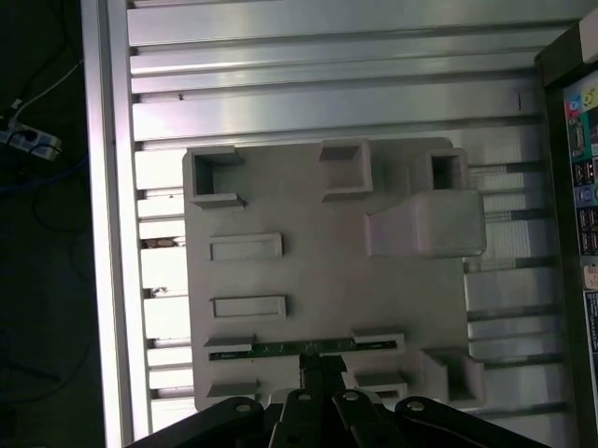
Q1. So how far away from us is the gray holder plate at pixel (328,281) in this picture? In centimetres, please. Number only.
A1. 29

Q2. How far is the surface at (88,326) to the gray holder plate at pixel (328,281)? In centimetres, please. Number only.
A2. 107

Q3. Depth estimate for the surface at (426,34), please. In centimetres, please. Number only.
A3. 31

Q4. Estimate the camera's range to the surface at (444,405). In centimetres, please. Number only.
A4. 11

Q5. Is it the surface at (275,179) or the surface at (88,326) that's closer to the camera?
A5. surface at (275,179)

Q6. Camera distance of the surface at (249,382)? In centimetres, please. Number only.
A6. 29

